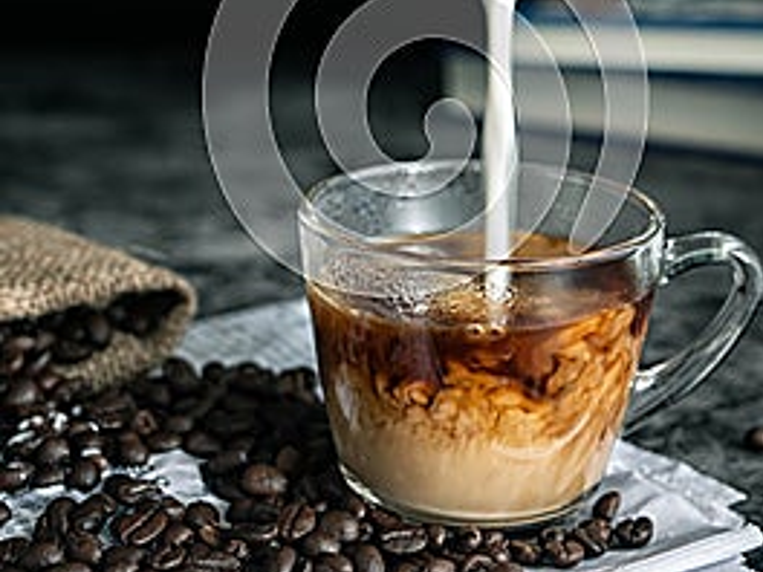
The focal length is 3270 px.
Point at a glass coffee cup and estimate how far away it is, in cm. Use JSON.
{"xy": [489, 348], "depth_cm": 81.8}
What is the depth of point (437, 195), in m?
0.905
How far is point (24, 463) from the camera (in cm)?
86.3
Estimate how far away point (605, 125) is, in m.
1.227
